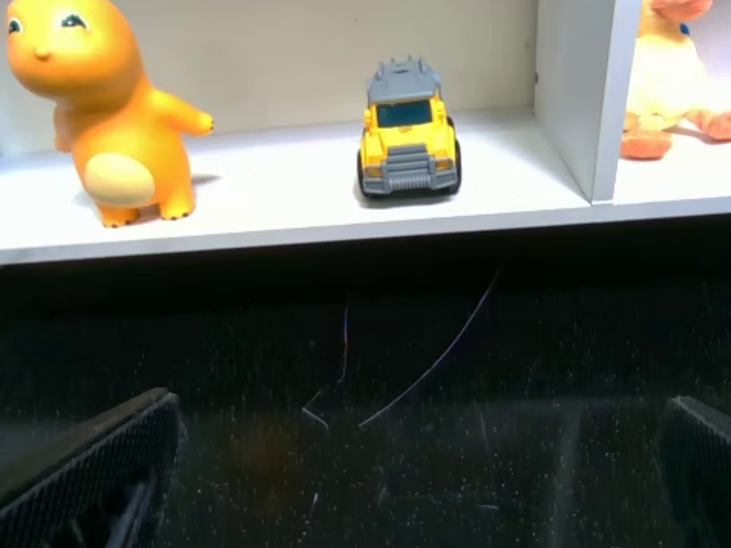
1. what depth is the yellow truck at (408, 129) at
Reply in plain English.
29.8 centimetres from the camera.
2. what depth is the yellow duck plush at (671, 91) at
Reply in plain English.
32.8 centimetres from the camera.
3. what depth is the surface at (285, 92) at
Reply in plain English.
45.1 centimetres from the camera.
4. what depth is the surface at (255, 487) at
Reply in plain English.
26.7 centimetres from the camera.
5. what depth is the surface at (356, 74) at
Reply in plain English.
43.6 centimetres from the camera.
6. what depth is the surface at (17, 294) at
Reply in plain English.
47.6 centimetres from the camera.
7. What's the spatial distance between the surface at (285, 92) and the yellow duck plush at (671, 91)? Reply in plain English.
~30.9 centimetres
